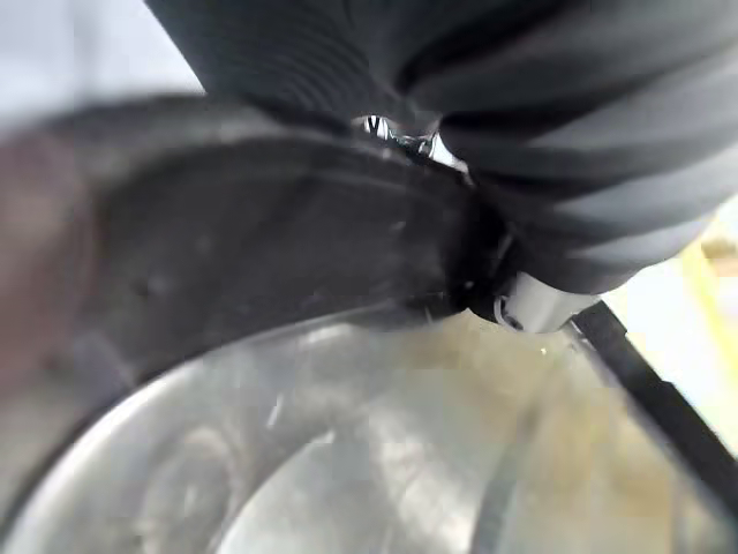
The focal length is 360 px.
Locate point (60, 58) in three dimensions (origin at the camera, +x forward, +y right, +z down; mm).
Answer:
(125, -111, -84)

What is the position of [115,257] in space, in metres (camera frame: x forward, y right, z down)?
(0.107, -0.077, -0.012)

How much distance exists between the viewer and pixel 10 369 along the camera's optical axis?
9.7 cm

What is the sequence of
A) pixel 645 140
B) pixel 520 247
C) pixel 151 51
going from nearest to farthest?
1. pixel 645 140
2. pixel 520 247
3. pixel 151 51

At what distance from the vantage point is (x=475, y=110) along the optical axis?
6.4 cm

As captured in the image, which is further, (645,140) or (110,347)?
(110,347)

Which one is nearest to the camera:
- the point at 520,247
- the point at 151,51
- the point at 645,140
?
the point at 645,140

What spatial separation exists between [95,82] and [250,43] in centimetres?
8.9

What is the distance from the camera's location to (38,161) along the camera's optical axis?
115mm

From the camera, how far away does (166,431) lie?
0.101 m

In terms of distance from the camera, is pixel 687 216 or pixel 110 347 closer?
pixel 687 216

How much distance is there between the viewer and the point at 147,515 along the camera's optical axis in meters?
0.089

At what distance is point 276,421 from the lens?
0.252ft

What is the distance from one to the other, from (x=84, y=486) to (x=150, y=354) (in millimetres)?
38

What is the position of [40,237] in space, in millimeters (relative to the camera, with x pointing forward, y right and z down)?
(106, -99, -18)

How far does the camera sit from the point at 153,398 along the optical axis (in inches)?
4.33

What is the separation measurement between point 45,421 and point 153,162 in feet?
0.231

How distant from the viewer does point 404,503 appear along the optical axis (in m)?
0.074

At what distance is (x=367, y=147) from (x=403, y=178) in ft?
0.047

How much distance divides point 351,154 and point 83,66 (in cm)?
11.1

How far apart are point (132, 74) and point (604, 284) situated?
0.174m

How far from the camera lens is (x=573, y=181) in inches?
2.64

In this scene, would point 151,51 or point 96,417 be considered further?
point 151,51
